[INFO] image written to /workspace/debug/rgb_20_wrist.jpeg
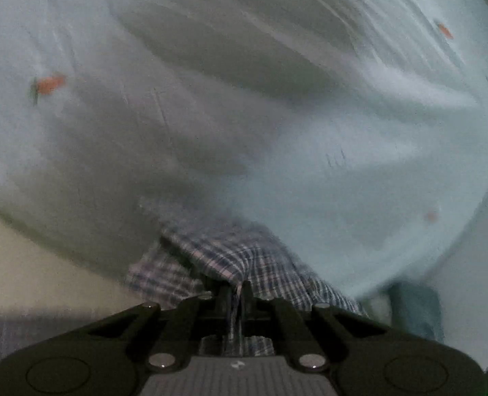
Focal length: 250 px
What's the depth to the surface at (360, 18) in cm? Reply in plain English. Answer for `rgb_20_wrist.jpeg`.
Approximately 24.4 centimetres.

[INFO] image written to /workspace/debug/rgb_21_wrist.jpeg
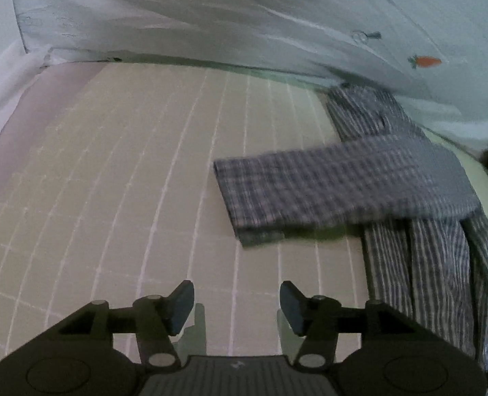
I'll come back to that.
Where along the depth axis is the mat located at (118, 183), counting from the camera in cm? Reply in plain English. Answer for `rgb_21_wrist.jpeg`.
22.6 centimetres from the camera.

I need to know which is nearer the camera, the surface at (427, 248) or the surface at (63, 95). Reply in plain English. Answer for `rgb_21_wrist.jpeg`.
The surface at (427, 248) is closer.

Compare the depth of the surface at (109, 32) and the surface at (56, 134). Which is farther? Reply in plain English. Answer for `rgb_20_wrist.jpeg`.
The surface at (56, 134) lies farther out.

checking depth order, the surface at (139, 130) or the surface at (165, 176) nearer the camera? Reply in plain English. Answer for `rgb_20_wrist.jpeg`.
Should be the surface at (139, 130).

